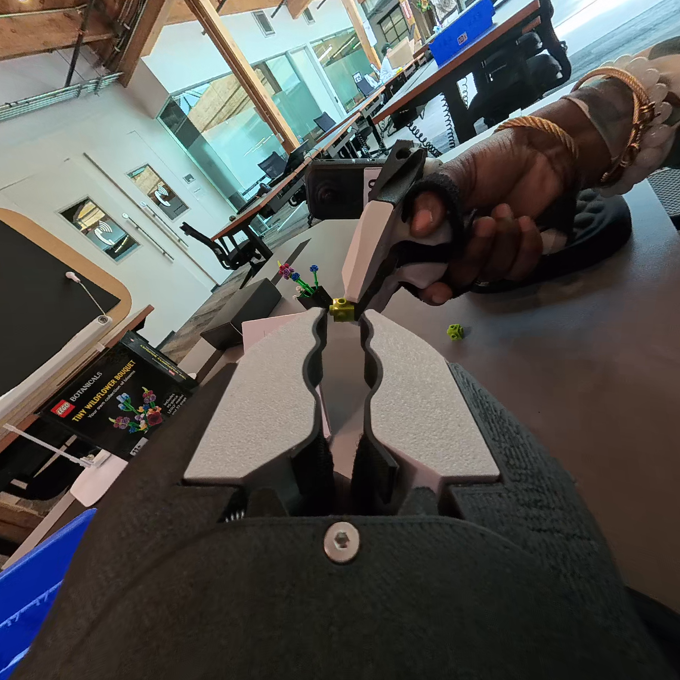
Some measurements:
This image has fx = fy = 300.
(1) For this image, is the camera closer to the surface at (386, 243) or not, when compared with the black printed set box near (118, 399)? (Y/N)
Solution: Y
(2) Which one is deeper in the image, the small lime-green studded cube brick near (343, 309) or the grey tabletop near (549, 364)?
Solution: The grey tabletop, I'd say.
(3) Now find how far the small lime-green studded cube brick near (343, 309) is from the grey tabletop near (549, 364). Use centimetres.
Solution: Somewhere around 13.5 centimetres.
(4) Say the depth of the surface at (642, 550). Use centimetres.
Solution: It's 11.1 centimetres away.
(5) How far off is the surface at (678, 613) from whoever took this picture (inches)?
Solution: 3.9 inches.
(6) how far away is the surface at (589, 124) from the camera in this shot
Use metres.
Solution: Approximately 0.176 metres.
